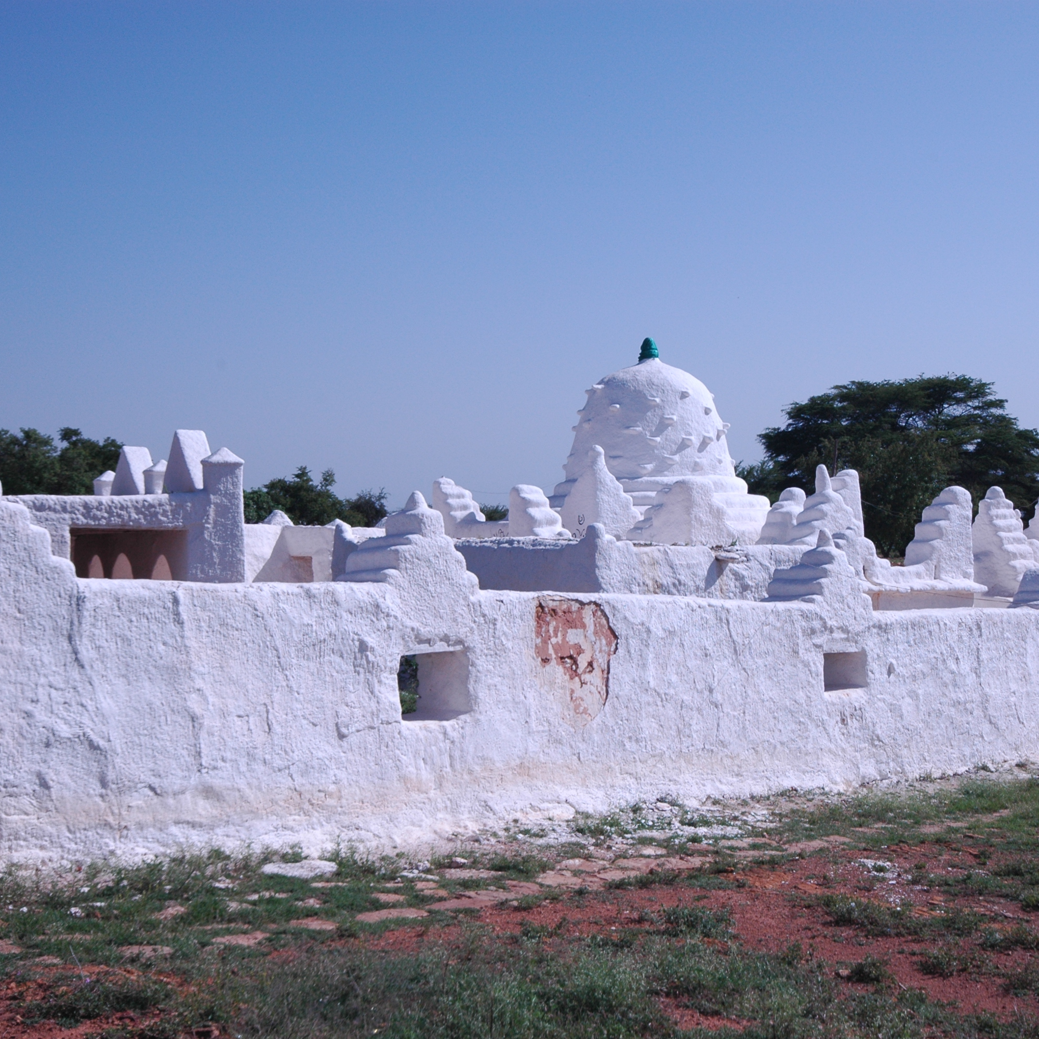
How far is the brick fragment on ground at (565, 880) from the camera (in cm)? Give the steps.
Opposite edges: (536, 878), (587, 882)
Real size ≈ 29.8 cm
Size in pixels = √((587 − 536)² + (882 − 878)²) = 51 px
Focal length ≈ 1240 px
Distance = focal length × real size ÷ size in pixels = 1240 × 29.8 ÷ 51 = 724.5 cm
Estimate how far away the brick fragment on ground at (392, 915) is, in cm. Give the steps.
Opposite edges: (355, 919), (426, 912)
Real size ≈ 36.2 cm
Size in pixels = √((426 − 355)² + (919 − 912)²) = 71 px
Distance = focal length × real size ÷ size in pixels = 1240 × 36.2 ÷ 71 = 632.2 cm
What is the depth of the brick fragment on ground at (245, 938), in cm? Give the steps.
Opposite edges: (213, 942), (271, 935)
Real size ≈ 27.0 cm
Size in pixels = √((271 − 213)² + (942 − 935)²) = 58 px
Distance = focal length × real size ÷ size in pixels = 1240 × 27.0 ÷ 58 = 577.2 cm
